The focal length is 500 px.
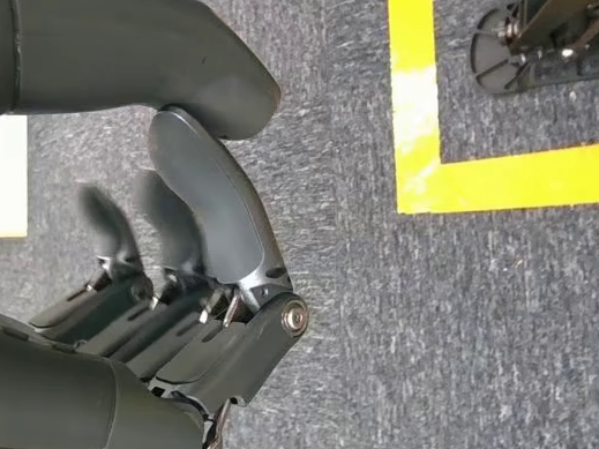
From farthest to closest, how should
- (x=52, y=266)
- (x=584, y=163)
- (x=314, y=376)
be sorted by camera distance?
1. (x=52, y=266)
2. (x=314, y=376)
3. (x=584, y=163)

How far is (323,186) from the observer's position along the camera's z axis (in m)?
0.796

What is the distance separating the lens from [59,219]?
128.2 cm

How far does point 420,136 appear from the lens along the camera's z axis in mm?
702

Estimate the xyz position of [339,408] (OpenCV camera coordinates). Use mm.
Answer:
(63, 289, 777)

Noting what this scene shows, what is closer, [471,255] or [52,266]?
[471,255]

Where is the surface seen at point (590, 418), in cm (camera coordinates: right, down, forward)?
(33.4, 22.4, 58.1)

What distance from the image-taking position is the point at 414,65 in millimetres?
708

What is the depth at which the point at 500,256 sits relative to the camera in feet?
2.101

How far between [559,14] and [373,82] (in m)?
0.310

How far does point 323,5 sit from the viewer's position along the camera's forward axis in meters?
0.795

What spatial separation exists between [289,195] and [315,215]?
6.3 cm

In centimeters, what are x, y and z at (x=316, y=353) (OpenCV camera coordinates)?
(2.7, 21.0, 80.3)

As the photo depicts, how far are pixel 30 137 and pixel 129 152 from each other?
48.1 cm

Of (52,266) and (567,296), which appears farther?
(52,266)

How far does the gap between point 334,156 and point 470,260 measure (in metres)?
0.260

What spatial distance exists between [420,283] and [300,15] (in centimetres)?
47.1

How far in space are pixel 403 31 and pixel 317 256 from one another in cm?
35.6

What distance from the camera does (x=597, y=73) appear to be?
0.570 metres

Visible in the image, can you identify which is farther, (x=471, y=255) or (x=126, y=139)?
(x=126, y=139)

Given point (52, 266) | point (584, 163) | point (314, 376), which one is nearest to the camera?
point (584, 163)

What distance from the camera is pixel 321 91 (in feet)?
2.622

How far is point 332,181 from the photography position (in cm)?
78.6
